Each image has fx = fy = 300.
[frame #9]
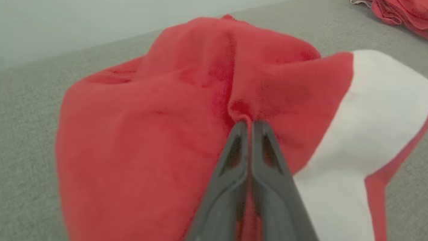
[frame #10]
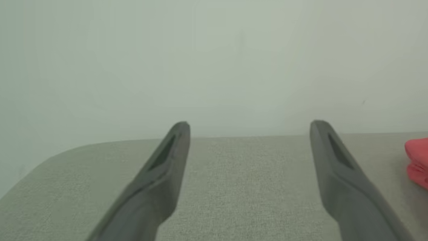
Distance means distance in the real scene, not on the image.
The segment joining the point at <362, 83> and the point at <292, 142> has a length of 268 mm.
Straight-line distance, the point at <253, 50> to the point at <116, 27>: 270 mm.
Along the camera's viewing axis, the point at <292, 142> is 449 mm out.
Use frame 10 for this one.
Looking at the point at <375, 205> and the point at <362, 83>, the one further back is the point at <362, 83>.
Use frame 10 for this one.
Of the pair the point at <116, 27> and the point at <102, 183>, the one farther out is the point at <116, 27>.
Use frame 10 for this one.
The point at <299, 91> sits 612 mm from the camera.
